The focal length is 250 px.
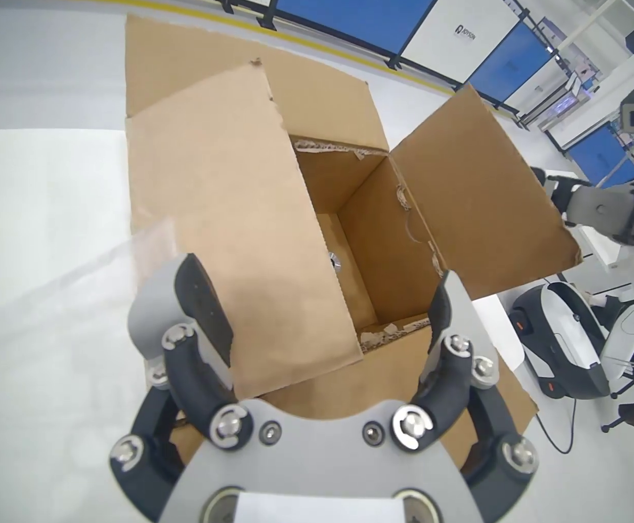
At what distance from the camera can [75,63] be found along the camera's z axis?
1045 mm

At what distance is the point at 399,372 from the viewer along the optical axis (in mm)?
200

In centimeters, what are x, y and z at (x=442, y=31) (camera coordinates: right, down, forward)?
(127.6, -235.6, 230.1)

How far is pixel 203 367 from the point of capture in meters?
0.074

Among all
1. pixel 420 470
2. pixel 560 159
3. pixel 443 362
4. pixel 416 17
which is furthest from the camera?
pixel 560 159

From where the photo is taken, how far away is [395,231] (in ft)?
1.145

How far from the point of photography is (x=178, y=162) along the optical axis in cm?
16.8

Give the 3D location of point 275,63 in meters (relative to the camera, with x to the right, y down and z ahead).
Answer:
(-0.051, -0.236, 0.282)

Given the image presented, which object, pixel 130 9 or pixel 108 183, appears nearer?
pixel 108 183

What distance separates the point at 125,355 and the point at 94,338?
0.037 metres

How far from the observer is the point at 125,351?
25.9 centimetres

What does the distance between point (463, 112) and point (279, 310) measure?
30.4 cm

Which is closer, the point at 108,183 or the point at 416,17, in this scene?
the point at 108,183

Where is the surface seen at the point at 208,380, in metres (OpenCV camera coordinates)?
(-0.032, 0.035, 0.070)

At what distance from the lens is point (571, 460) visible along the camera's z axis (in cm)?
131.1

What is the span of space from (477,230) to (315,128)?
22.1 cm

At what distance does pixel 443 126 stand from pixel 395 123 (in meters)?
2.069

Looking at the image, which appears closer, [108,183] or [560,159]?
[108,183]

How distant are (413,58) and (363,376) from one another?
11.223 feet

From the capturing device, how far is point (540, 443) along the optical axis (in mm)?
1249

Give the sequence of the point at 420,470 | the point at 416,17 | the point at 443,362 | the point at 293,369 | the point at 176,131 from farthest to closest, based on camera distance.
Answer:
the point at 416,17 → the point at 176,131 → the point at 293,369 → the point at 443,362 → the point at 420,470

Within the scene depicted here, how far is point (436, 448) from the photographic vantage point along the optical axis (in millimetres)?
54

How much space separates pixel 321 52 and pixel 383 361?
2.525 m
